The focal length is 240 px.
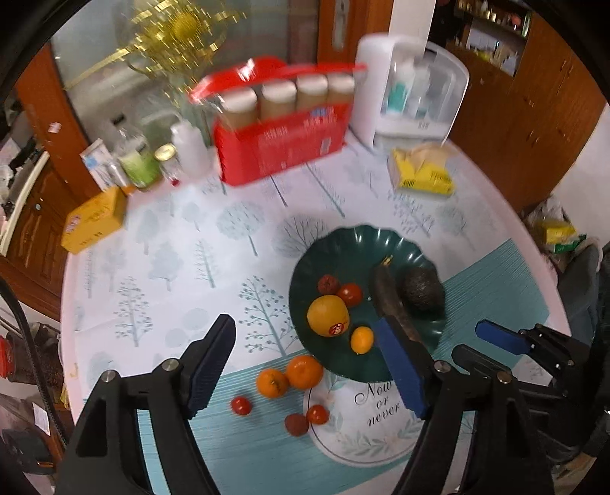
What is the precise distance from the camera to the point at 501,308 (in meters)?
0.332

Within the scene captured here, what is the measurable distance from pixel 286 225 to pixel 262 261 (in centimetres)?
7.9

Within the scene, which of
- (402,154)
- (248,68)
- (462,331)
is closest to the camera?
(248,68)

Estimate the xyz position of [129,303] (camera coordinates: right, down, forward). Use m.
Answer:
(-0.301, 0.078, 0.320)

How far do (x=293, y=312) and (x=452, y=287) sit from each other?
0.925ft

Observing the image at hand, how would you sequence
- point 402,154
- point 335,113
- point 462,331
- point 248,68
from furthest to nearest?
point 402,154, point 335,113, point 462,331, point 248,68

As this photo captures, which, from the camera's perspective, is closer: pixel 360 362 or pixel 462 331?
pixel 360 362

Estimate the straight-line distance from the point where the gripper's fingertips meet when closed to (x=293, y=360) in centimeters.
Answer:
17.0

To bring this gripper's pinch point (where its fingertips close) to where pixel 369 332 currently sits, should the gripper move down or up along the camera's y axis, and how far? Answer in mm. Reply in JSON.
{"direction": "down", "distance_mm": 62}

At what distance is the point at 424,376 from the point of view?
7.0cm

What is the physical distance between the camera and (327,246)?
36.0 cm

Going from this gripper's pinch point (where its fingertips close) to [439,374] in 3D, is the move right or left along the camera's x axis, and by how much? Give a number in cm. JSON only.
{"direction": "right", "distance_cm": 5.1}

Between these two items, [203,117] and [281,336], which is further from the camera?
[203,117]

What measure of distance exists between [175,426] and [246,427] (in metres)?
0.270

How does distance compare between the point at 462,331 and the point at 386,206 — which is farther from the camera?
the point at 386,206

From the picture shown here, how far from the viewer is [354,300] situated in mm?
313

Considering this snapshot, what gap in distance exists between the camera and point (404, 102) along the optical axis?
1.414 ft

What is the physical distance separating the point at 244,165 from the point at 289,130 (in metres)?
0.102

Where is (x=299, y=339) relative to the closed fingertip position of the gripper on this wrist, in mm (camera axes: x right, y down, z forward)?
(-5, 69, 157)

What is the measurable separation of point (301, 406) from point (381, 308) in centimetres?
17.2

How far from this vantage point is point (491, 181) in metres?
0.520

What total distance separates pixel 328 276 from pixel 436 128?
45.8cm

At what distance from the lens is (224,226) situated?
39.9cm

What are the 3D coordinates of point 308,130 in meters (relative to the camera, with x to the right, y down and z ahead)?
(0.009, -0.238, 0.391)

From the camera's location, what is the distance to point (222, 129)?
310mm

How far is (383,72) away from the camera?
1.064 feet

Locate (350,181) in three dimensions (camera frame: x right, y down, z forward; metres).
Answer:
(0.097, -0.158, 0.462)
